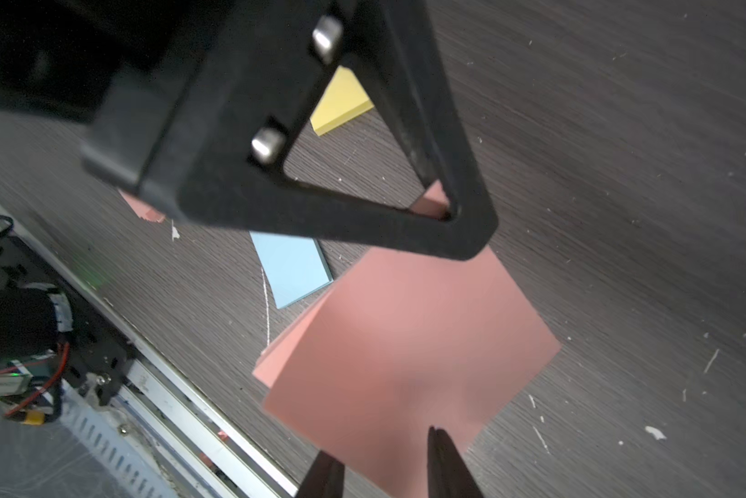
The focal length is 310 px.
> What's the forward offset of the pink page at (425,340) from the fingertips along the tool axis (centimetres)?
1.5 centimetres
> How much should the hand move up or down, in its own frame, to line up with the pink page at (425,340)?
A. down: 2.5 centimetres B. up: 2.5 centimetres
B. up: 2.5 centimetres
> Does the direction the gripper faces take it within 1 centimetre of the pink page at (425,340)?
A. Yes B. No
B. No
